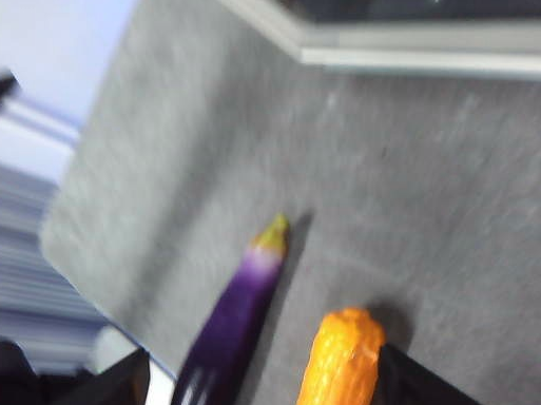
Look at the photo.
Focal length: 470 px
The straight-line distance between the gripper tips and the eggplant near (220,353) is 26.4 centimeters.
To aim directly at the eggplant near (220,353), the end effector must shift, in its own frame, down.
